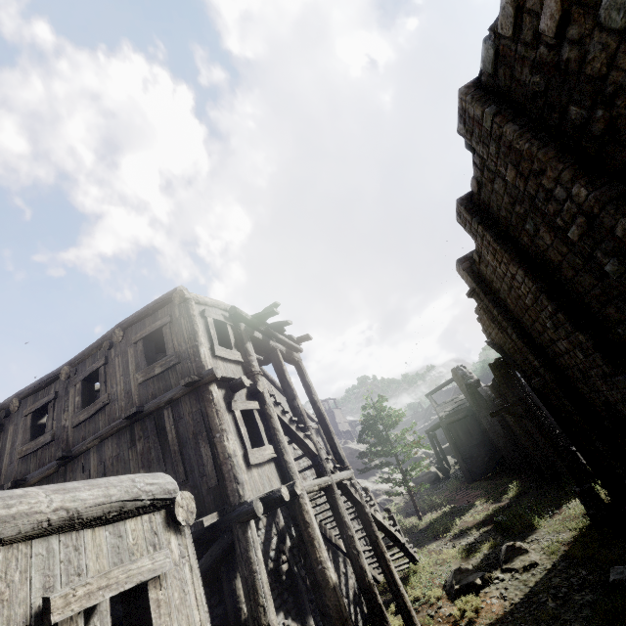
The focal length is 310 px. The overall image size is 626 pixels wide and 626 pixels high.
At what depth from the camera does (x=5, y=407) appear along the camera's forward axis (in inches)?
389

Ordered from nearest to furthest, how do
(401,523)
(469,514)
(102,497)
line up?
(102,497)
(469,514)
(401,523)

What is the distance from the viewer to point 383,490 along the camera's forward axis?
3017cm

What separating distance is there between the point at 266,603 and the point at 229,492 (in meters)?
1.80

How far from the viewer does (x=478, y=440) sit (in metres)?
26.4

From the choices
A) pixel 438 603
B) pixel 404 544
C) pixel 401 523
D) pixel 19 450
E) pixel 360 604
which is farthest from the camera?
pixel 401 523

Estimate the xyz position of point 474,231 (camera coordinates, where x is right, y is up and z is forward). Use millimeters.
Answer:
(5750, 2901, 11117)

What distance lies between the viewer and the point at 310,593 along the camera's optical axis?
9633mm

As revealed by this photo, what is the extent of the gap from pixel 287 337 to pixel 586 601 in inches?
454

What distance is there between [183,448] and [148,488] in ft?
9.84

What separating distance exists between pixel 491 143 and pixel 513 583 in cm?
1322

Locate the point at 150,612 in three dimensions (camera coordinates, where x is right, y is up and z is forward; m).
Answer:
(-1.71, -3.14, 3.28)

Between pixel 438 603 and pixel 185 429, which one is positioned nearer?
pixel 185 429

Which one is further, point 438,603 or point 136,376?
point 438,603

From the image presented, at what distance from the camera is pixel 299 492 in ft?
24.7

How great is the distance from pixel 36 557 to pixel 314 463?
26.7 feet

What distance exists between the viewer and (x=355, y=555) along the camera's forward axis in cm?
871

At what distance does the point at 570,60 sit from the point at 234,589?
12.3 meters

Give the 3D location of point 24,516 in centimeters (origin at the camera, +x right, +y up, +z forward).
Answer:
(-255, -181, 277)

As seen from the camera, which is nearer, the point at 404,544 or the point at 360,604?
the point at 360,604

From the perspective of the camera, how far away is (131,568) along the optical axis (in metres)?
3.26

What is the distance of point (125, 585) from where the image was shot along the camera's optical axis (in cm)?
314

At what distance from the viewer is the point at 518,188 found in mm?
8047
